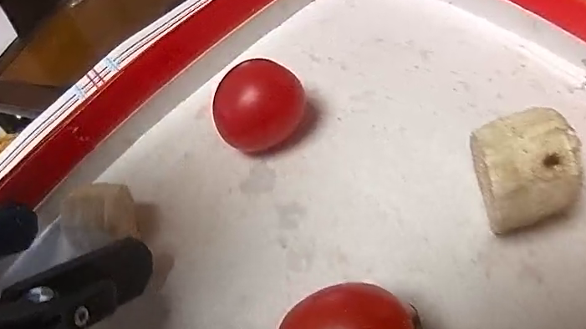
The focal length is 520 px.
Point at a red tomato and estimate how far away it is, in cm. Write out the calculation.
Position in the image: (257, 99)
Opposite edges: (224, 139), (291, 72)
Size in the image = √((291 - 224)² + (139 - 72)²) = 95 px
Actual size ≈ 3.2 cm
Distance = focal length × actual size / size in the image = 520 × 3.2 / 95 = 17.5 cm
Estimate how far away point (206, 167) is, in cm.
18.0
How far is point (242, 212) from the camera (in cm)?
16.8
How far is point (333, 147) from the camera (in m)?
0.177
